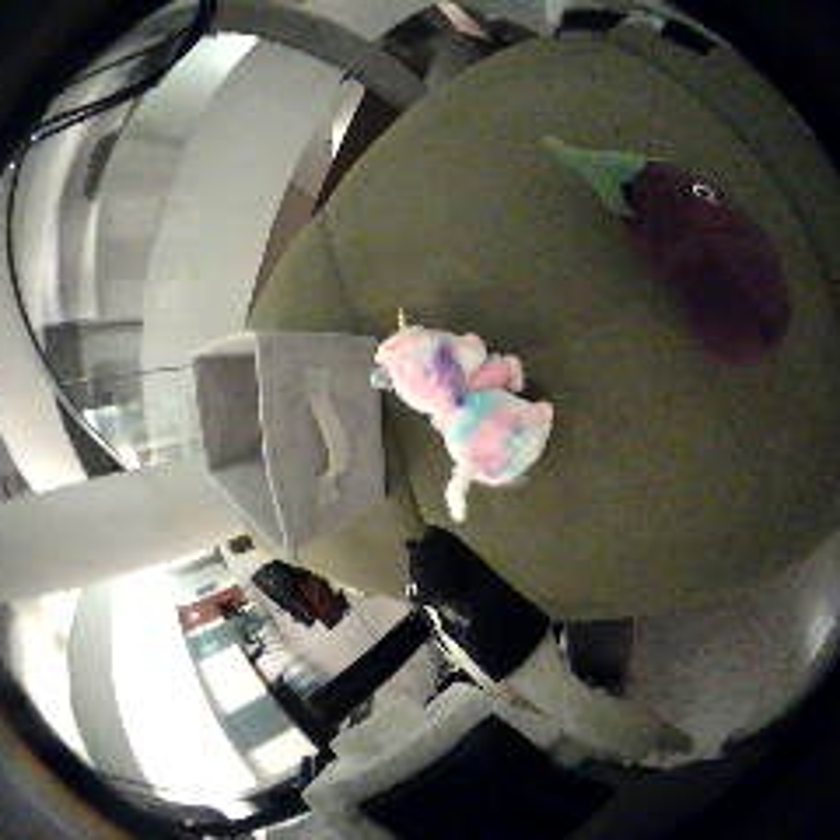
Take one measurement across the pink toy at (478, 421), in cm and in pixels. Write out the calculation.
Physical span ≈ 12.4 cm
Edge pixels: (425, 329), (513, 481)
Apparent span = √((513 - 425)² + (481 - 329)²) = 176 px
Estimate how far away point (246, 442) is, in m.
0.49
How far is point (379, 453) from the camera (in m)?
0.35
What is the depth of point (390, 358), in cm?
18.2
